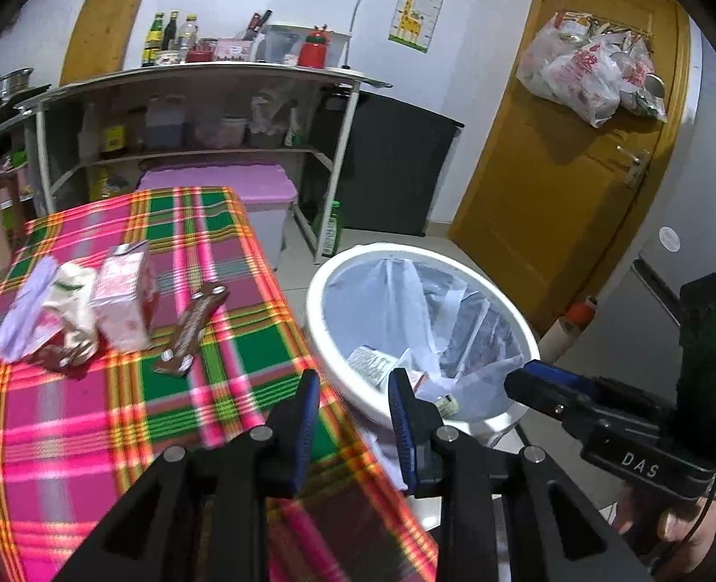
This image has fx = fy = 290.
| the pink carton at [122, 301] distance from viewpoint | 14cm. |
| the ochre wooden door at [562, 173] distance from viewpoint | 98cm. |
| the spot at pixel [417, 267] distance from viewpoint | 36cm. |
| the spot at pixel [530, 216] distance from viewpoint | 118cm. |
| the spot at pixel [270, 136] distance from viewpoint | 98cm. |
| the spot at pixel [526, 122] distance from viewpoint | 108cm. |
